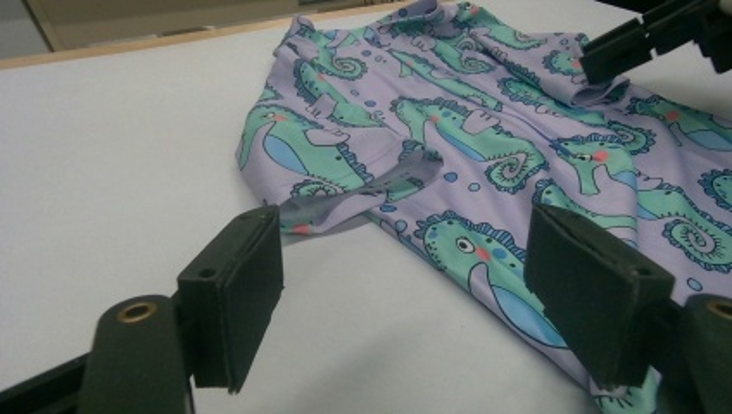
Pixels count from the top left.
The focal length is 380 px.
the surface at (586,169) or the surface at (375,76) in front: the surface at (586,169)
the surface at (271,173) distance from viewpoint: 18.7 centimetres
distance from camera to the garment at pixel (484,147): 24.0 centimetres
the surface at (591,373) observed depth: 7.6 centimetres
